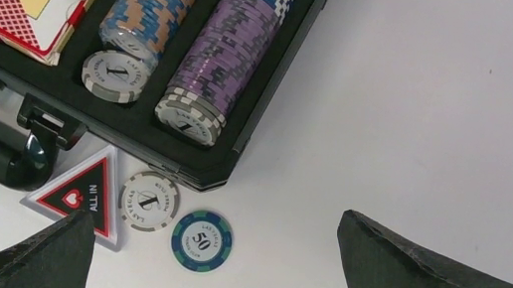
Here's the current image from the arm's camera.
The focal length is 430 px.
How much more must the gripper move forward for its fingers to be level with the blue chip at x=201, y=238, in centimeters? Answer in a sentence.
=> Along the tool axis, the blue chip at x=201, y=238 sits beyond the tool tip by 6.3cm.
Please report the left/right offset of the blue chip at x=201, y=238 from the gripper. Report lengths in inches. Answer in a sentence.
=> The off-center distance of the blue chip at x=201, y=238 from the gripper centerline is 0.5in left.
